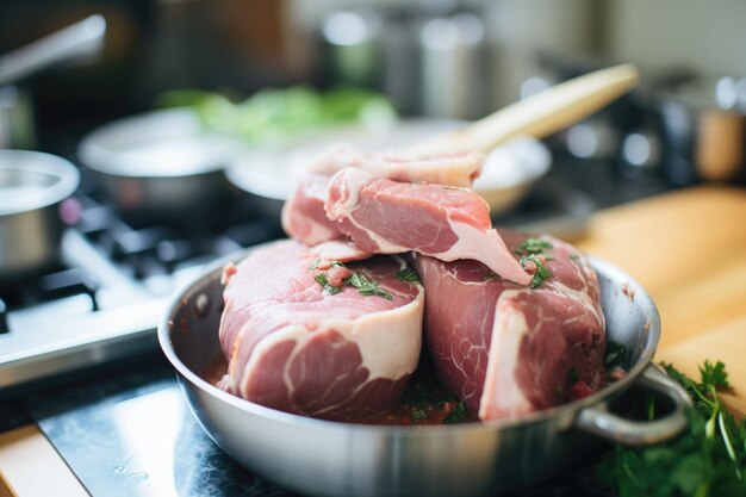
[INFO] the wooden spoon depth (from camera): 968 millimeters
